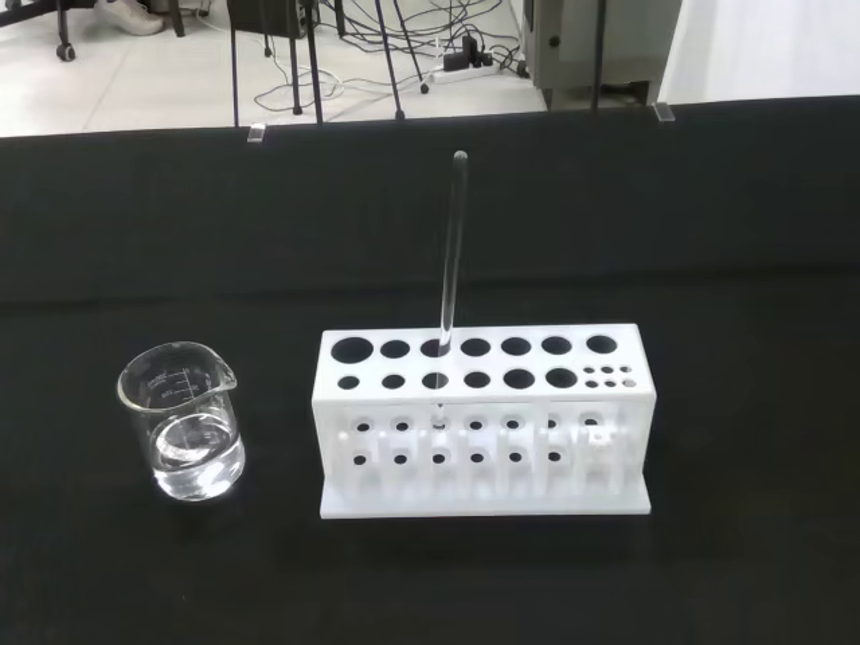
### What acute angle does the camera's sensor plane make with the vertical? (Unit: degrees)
41

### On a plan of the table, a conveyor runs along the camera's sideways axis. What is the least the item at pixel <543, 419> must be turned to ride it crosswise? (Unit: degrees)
87

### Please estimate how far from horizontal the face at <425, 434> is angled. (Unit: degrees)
87

